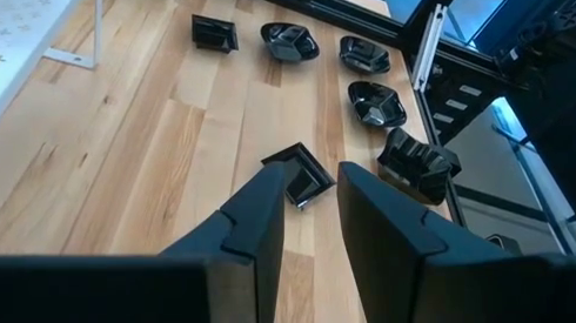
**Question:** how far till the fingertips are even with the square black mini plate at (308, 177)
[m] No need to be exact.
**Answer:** ~0.27 metres

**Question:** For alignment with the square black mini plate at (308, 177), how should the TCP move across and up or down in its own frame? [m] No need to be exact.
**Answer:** 0.02 metres right / 0.15 metres down

